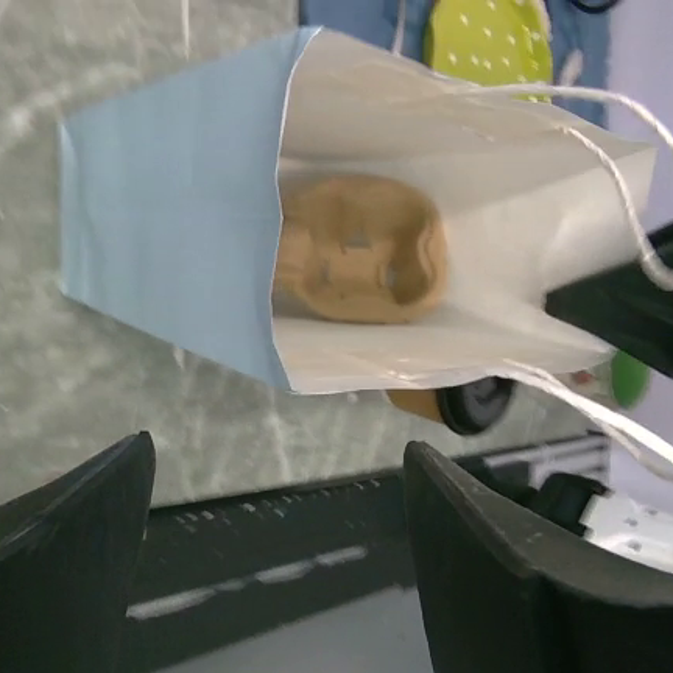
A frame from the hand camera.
Relative to my fingers, the bag at pixel (527, 229) is on my right.
Right now, the brown cup carrier at pixel (360, 256) is 257 mm from the gripper tips.
Moving straight along its axis, the tool tip reaches the level of the bag at pixel (527, 229) after 191 mm.
